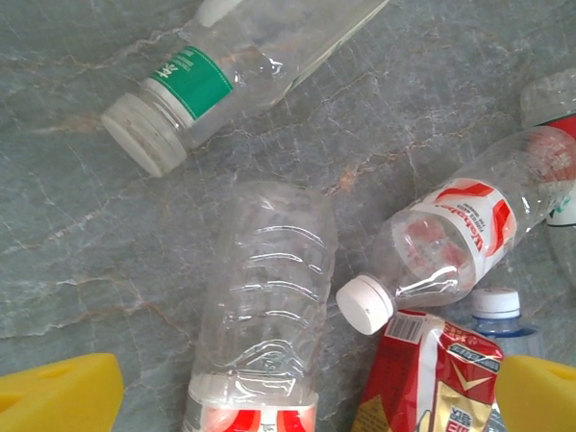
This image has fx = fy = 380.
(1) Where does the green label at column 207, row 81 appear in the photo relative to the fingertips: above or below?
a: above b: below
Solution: a
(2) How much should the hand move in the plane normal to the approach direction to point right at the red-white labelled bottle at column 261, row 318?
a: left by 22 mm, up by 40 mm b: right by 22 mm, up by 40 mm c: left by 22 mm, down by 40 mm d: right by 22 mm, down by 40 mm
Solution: c
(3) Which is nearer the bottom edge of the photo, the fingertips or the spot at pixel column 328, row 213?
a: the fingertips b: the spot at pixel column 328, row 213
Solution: a
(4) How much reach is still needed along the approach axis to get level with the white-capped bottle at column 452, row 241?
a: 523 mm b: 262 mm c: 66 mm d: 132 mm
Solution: d
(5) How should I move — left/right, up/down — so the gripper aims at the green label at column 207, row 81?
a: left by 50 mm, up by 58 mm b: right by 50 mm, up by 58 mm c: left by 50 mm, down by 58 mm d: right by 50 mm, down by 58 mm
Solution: a
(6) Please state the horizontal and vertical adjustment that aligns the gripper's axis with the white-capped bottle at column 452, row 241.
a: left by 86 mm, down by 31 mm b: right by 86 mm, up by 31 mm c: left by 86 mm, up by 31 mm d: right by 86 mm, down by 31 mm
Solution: d
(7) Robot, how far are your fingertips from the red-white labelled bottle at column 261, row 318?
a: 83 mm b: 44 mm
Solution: a
